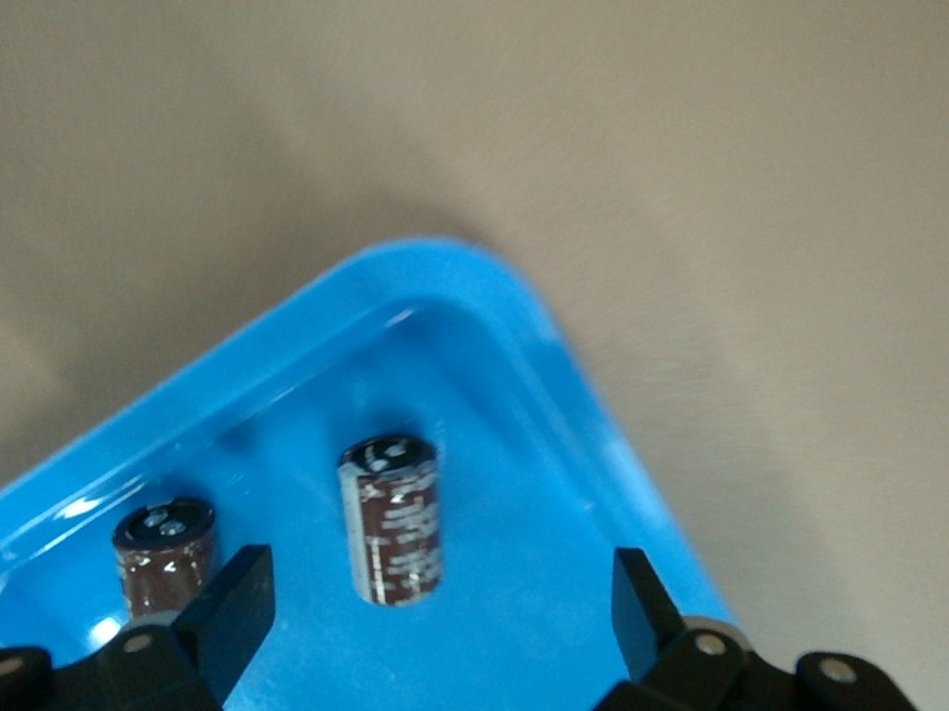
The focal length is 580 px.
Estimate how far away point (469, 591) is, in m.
0.214
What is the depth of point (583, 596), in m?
0.215
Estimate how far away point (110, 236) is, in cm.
17.3
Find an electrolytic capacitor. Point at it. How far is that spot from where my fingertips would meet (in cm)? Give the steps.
Where the fingertips would meet: at (443, 579), depth: about 16.4 cm
Electrolytic capacitor: at (392, 519), depth: about 17.1 cm
Forward = object depth - fingertip depth = 17.1 - 16.4 = 0.7 cm
Right of the fingertips: about -1.6 cm
Down from the fingertips: about -1.5 cm
Total distance = sqrt(forward^2 + right^2 + down^2) = sqrt(0.7^2 + (-1.6)^2 + (-1.5)^2) = 2.3 cm
